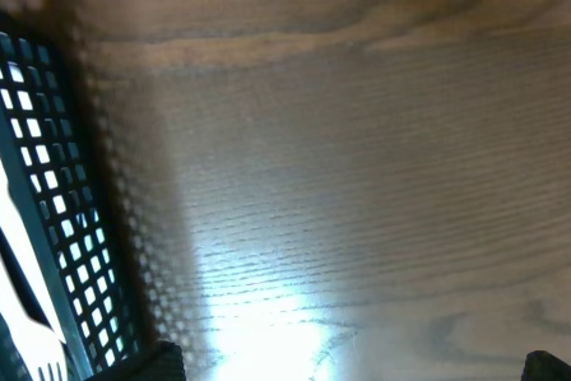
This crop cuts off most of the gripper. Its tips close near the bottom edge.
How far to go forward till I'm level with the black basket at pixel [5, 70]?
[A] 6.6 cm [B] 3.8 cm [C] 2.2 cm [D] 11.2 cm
D

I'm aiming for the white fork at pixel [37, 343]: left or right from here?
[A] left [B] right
A

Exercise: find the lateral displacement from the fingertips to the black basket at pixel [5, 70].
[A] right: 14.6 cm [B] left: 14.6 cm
B

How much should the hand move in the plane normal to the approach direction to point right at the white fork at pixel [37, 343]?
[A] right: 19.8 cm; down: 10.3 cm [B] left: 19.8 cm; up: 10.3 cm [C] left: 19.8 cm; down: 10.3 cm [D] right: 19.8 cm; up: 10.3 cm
C

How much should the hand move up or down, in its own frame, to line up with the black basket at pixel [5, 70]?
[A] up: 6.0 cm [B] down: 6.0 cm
A

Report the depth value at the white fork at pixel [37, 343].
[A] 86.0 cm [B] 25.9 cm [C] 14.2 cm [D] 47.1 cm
B

